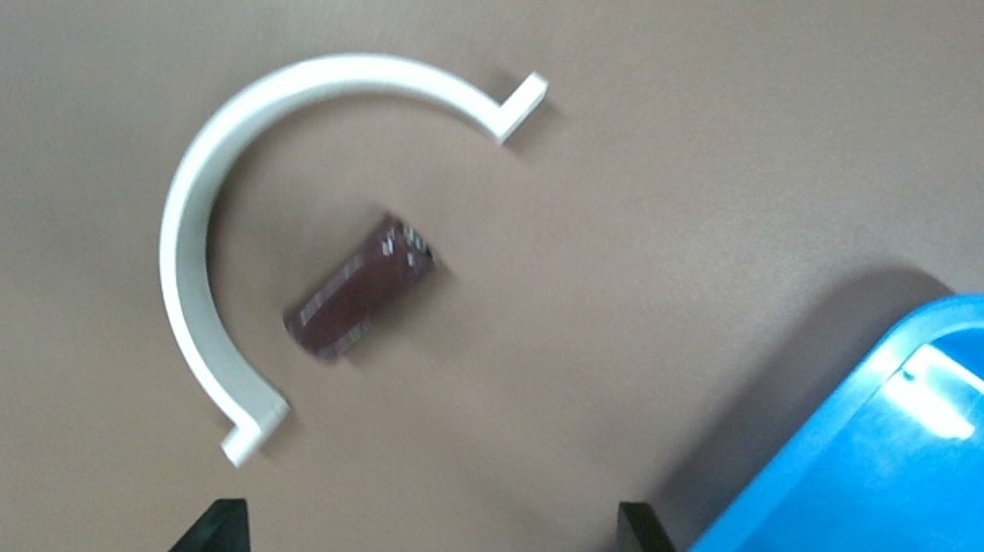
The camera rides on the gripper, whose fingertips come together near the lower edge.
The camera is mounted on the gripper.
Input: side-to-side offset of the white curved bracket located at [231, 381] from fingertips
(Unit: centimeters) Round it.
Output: Left 9 cm.
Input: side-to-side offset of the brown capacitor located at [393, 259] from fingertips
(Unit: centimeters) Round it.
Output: Left 2 cm.
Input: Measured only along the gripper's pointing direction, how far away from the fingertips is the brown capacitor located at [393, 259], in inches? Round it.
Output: Around 3 in.
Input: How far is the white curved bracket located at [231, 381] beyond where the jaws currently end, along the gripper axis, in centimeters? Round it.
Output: Around 10 cm.
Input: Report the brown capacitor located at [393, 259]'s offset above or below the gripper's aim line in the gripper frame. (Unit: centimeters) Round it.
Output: Up 7 cm.
